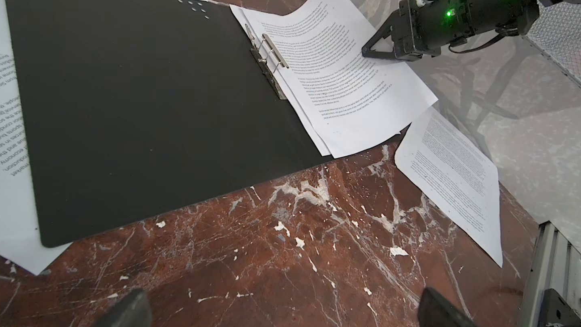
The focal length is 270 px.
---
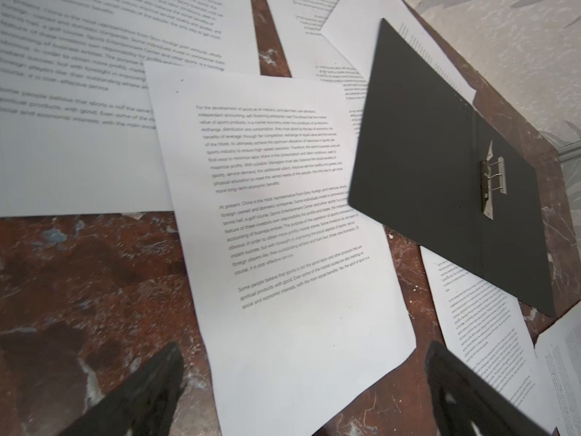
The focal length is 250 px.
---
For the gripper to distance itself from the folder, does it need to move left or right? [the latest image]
left
